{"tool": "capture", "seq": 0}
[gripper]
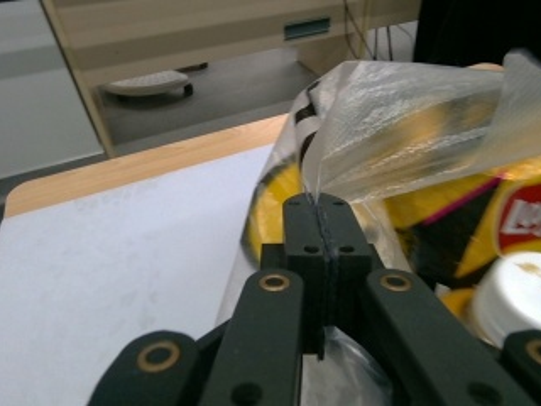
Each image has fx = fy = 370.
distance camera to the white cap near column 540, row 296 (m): 0.101
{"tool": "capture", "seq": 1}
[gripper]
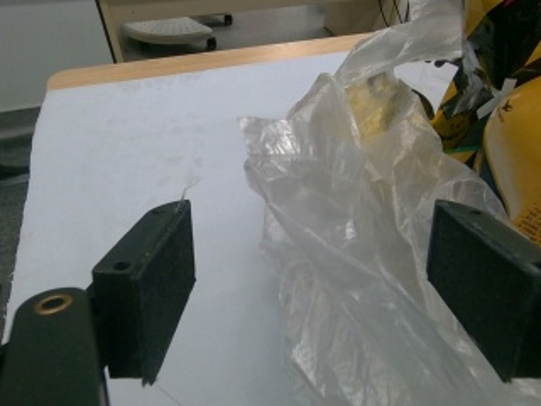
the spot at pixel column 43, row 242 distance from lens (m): 0.245
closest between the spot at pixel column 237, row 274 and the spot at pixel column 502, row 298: spot at pixel column 502, row 298
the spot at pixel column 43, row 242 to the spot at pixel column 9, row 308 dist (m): 0.047
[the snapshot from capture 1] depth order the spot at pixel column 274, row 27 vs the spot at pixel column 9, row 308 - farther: spot at pixel column 274, row 27
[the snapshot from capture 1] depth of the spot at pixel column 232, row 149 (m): 0.320
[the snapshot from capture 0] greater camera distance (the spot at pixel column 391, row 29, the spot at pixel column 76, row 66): spot at pixel column 391, row 29
